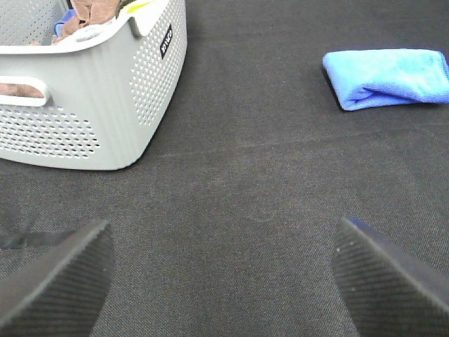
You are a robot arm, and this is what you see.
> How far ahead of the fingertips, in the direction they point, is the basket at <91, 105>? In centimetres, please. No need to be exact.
About 25 centimetres along the axis.
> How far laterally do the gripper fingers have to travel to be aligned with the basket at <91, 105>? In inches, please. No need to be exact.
5 inches to the left or so.
